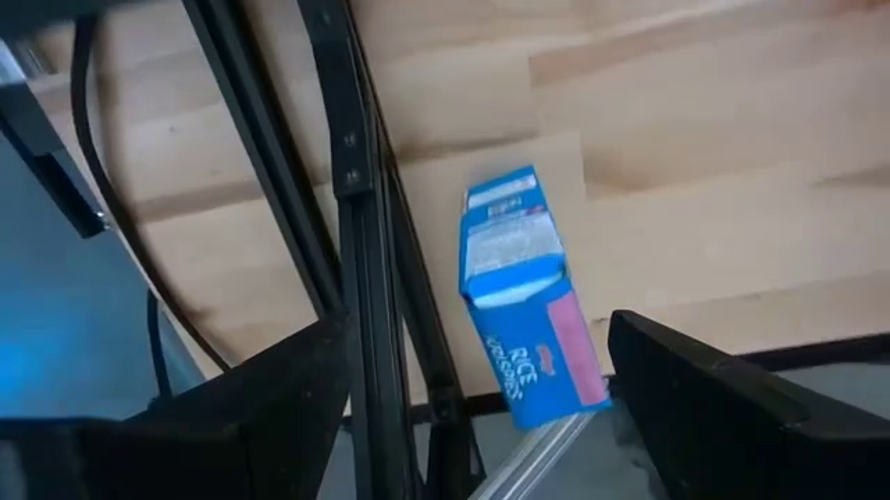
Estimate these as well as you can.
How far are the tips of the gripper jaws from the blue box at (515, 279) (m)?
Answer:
About 0.056m from the blue box at (515, 279).
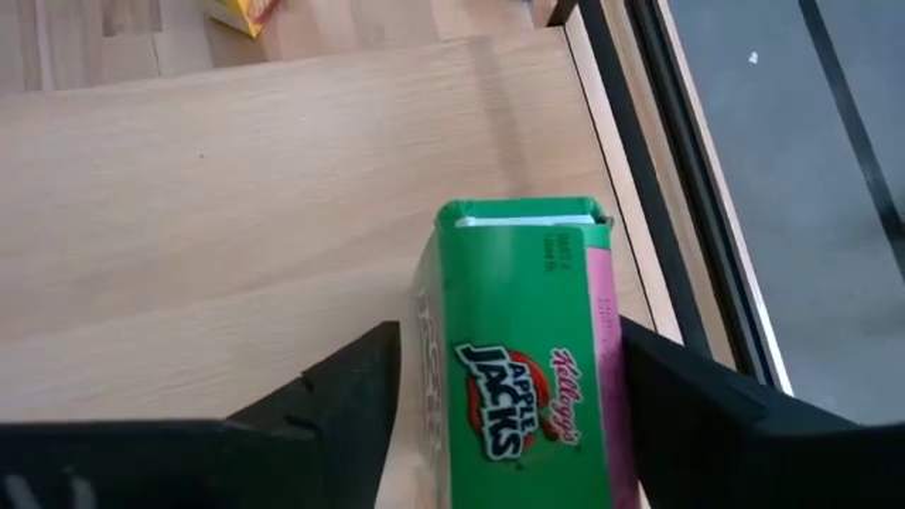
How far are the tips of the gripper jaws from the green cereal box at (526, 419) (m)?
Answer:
About 0.030m from the green cereal box at (526, 419).
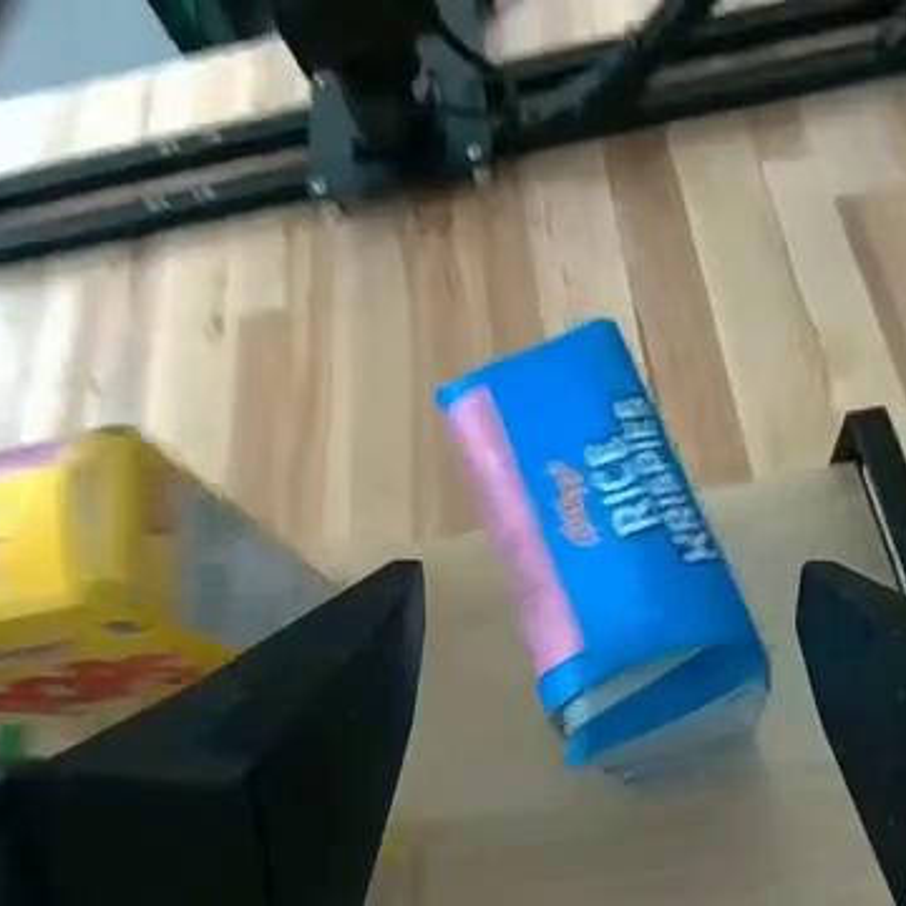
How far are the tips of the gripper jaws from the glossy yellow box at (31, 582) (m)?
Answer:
About 0.116m from the glossy yellow box at (31, 582).
